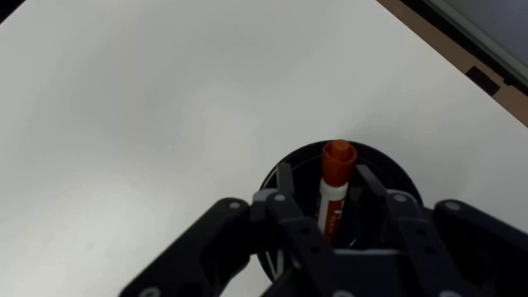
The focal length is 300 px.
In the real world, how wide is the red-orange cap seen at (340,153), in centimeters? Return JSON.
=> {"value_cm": 1.8}
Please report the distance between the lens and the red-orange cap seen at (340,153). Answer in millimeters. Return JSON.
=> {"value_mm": 166}
